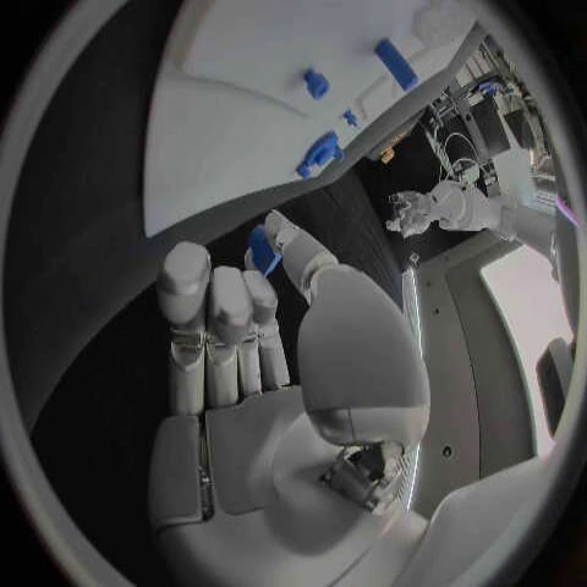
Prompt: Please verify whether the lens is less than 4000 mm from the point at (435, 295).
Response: Yes

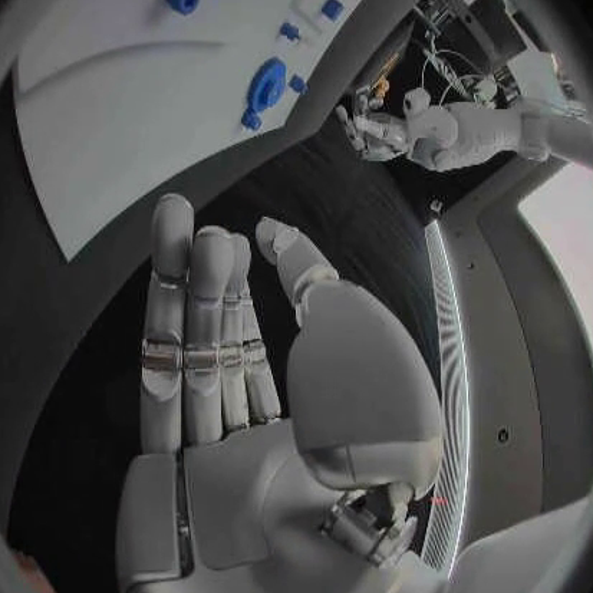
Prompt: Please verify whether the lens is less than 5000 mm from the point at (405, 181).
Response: Yes

